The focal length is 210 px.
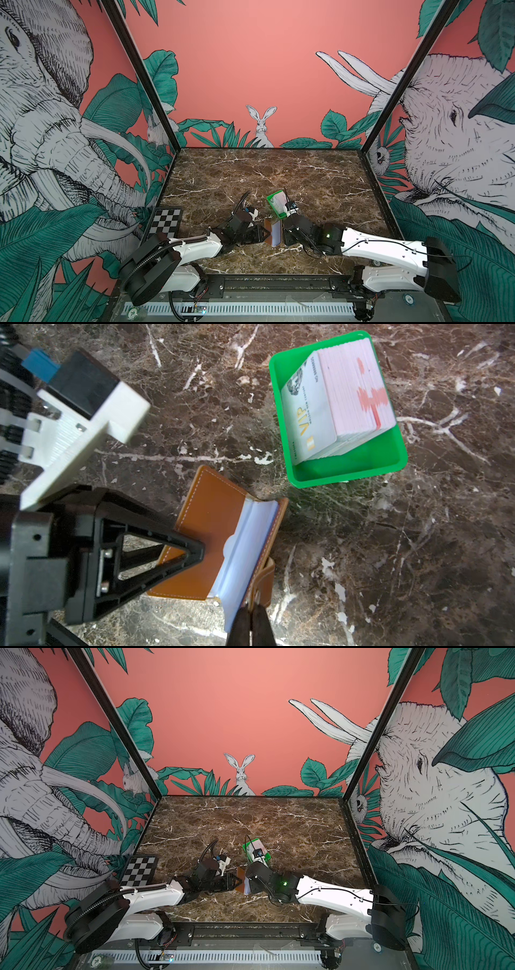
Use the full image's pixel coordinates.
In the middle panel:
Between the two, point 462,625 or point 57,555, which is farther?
point 462,625

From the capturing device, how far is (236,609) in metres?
0.15

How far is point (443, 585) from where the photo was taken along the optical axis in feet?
0.60

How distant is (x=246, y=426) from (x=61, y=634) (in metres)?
0.31

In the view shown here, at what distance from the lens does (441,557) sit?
0.619ft

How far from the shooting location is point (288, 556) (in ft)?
0.68

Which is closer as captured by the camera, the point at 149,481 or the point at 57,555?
the point at 57,555

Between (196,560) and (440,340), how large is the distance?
0.32 meters

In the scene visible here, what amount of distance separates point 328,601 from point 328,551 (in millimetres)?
43

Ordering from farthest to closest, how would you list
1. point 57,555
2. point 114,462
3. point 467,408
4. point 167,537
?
point 114,462 > point 467,408 > point 167,537 > point 57,555

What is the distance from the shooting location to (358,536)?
20.3 cm

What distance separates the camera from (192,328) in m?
0.30

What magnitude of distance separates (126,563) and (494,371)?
0.38 metres

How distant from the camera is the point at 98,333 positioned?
1.083ft

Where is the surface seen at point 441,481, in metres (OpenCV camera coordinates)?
(0.171, -0.003, 0.204)

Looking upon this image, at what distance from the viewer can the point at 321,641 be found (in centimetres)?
18.5

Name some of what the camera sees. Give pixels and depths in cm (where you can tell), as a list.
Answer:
- card holder (211, 529): 18.0 cm
- green tray (357, 468)

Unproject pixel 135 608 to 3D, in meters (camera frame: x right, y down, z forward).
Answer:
(-0.133, 0.126, 0.218)
